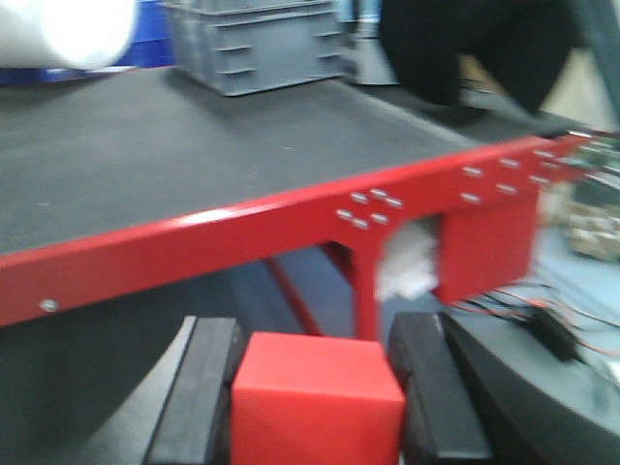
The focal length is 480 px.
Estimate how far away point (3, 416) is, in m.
1.404
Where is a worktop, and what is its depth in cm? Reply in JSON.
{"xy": [145, 145], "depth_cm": 107.7}
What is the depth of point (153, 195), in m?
0.834
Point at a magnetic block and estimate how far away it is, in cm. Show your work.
Pixel: (318, 397)
Edges: (232, 399), (404, 399)
Size in pixels = 404 - 232 = 172 px
Actual size ≈ 3.4 cm
Depth = focal length * actual size / size in pixels = 480 * 3.4 / 172 = 9.5 cm
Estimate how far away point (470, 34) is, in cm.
91.6
